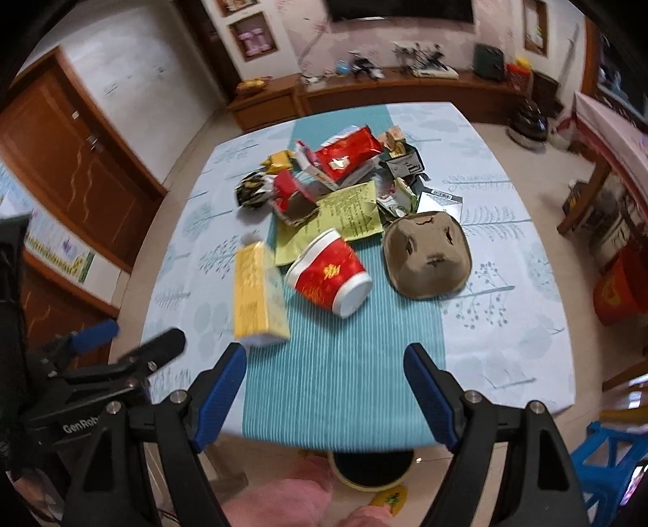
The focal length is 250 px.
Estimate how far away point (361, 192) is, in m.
0.315
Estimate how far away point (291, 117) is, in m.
1.397
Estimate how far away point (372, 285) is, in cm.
26.4
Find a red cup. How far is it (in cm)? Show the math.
Location: (327, 273)
Opposite edges: (304, 250), (363, 301)
Size in the image = √((363 − 304)² + (301 − 250)²) = 78 px
Physical size ≈ 8.5 cm
Depth = focal length × physical size ÷ size in the image = 250 × 8.5 ÷ 78 = 27.2 cm
